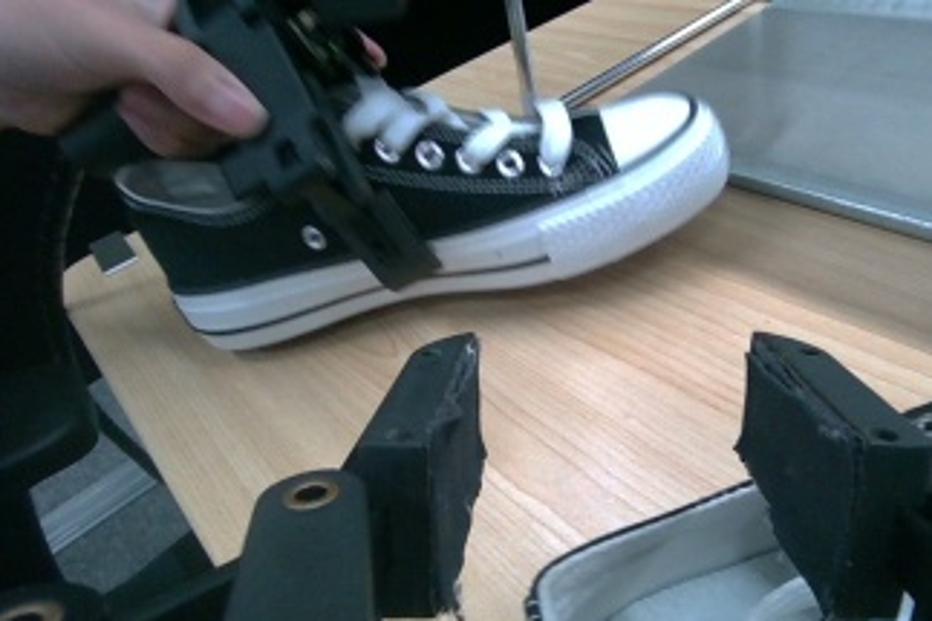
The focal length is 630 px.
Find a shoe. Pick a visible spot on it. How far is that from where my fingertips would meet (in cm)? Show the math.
Where the fingertips would meet: at (608, 382), depth: about 11.2 cm
Shoe: at (541, 194), depth: about 25.0 cm
Forward = object depth - fingertip depth = 25.0 - 11.2 = 13.8 cm
Right of the fingertips: about -1.6 cm
Down from the fingertips: about -6.7 cm
Total distance = sqrt(forward^2 + right^2 + down^2) = sqrt(13.8^2 + (-1.6)^2 + (-6.7)^2) = 15.4 cm
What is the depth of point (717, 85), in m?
0.408
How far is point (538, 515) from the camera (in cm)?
20.7
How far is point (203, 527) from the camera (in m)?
0.229
